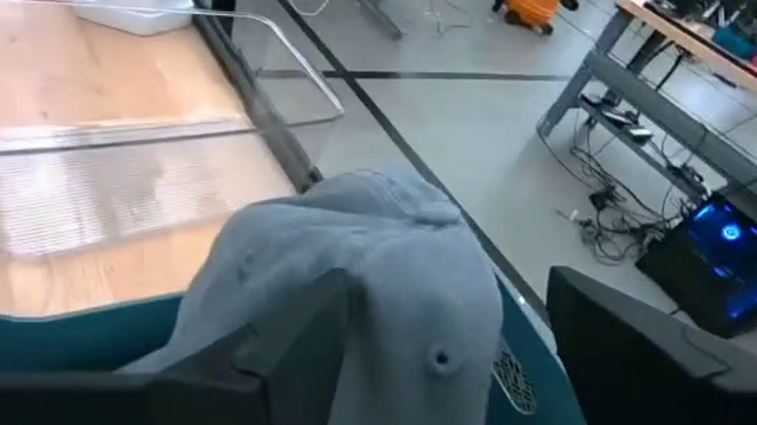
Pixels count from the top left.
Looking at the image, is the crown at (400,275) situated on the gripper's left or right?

left

